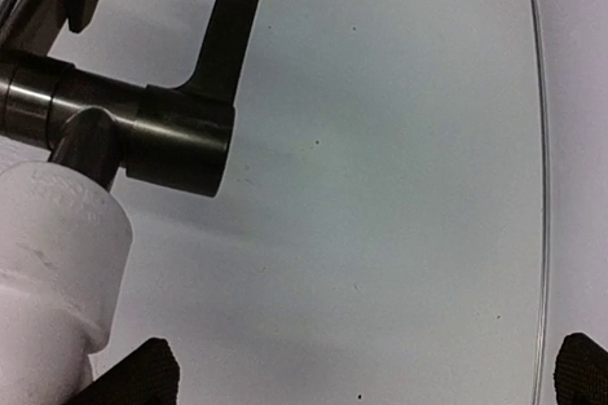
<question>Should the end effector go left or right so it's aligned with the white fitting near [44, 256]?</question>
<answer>left</answer>
